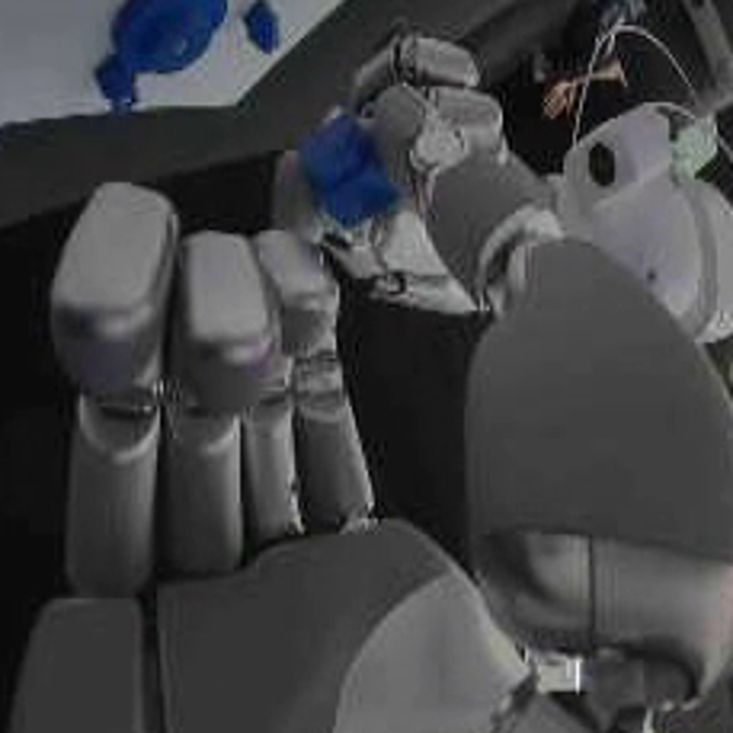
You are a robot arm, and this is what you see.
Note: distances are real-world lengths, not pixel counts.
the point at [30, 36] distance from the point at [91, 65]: 4.9 centimeters.
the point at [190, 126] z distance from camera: 36.4 centimeters.
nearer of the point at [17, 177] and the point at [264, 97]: The point at [17, 177].
